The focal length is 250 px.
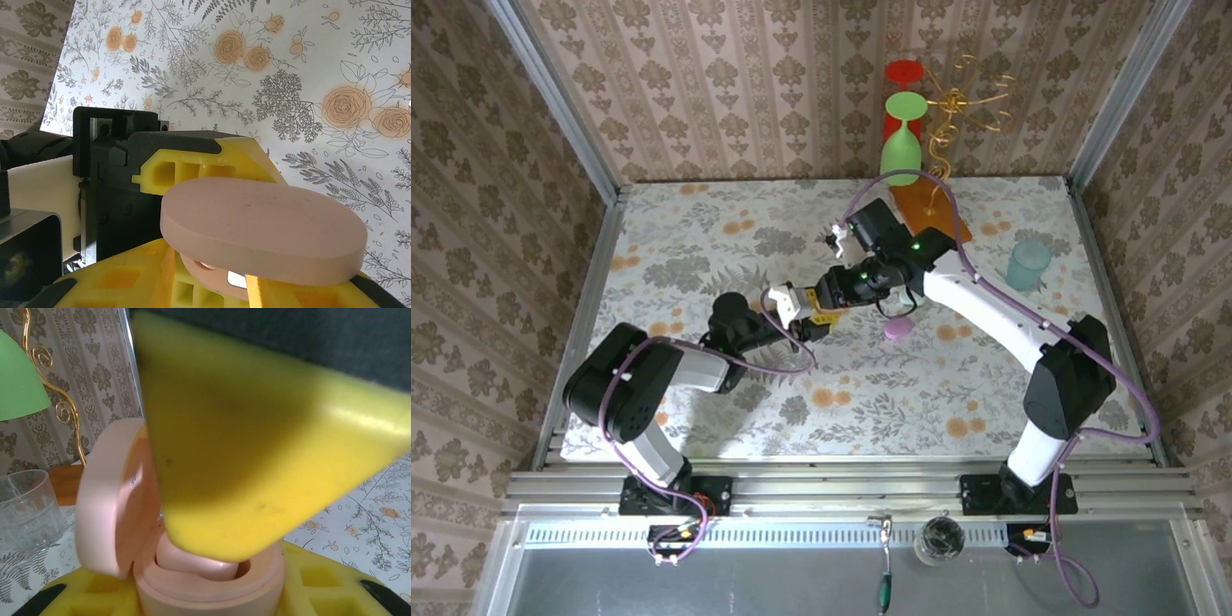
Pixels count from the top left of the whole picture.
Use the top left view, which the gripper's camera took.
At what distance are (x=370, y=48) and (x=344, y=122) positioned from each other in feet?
0.227

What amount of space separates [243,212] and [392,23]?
246 mm

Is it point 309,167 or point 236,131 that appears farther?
point 236,131

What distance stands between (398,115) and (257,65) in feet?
0.469

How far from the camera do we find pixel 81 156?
0.390 ft

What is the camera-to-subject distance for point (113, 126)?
0.411 ft

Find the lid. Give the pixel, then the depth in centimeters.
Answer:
(263, 231), 6.3 centimeters

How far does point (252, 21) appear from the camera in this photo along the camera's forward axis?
11.14 inches

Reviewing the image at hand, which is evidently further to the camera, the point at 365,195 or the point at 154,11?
the point at 154,11

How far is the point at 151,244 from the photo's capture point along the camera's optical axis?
0.276ft

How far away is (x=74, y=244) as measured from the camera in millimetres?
127

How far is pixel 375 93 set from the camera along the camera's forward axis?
0.730 ft

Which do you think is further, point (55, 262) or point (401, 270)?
point (401, 270)

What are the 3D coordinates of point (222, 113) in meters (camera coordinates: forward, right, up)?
(0.304, 0.018, 0.049)

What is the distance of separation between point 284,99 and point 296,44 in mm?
57

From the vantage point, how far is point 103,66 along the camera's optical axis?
1.380ft

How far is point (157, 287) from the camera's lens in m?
0.067

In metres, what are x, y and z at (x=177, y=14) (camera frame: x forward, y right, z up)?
(0.338, -0.040, 0.189)
